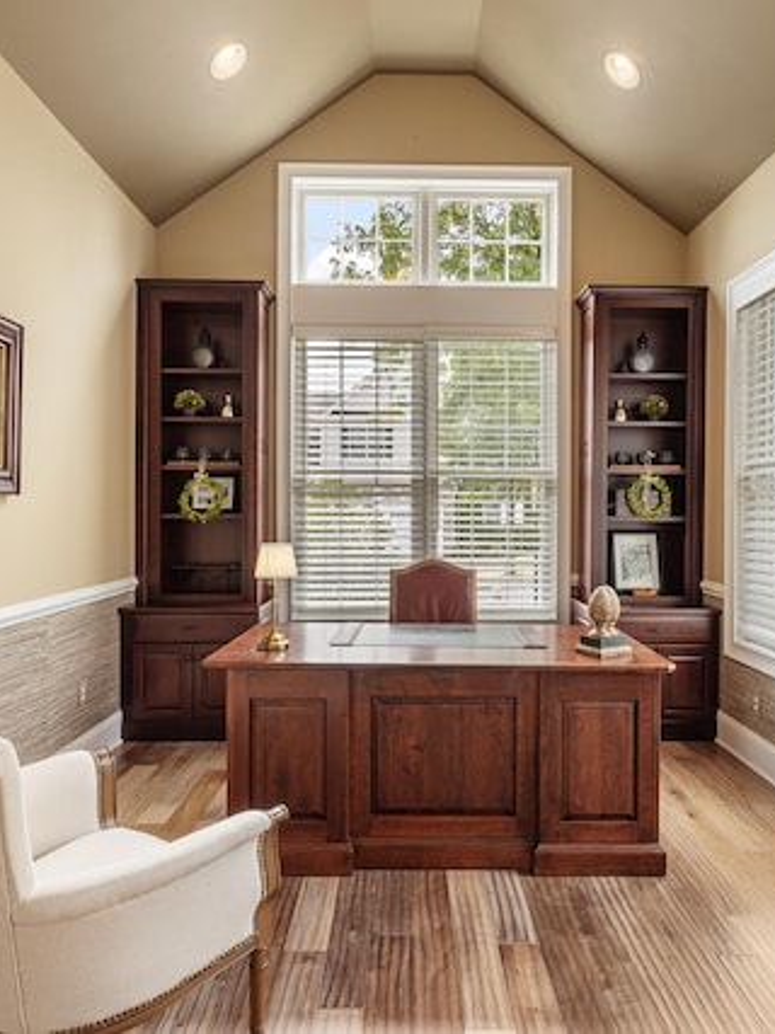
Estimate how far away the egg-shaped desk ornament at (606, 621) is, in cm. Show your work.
Endpoints: (604, 584), (604, 659)
Actual size ~ 27.8 cm
Size in pixels = 659 - 584 = 75 px
Focal length ~ 810 px
Distance = focal length * actual size / size in pixels = 810 * 27.8 / 75 = 300.2 cm
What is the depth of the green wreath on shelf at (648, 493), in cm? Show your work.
Endpoints: (650, 472), (650, 520)
Actual size ~ 28.1 cm
Size in pixels = 520 - 472 = 48 px
Distance = focal length * actual size / size in pixels = 810 * 28.1 / 48 = 474.2 cm
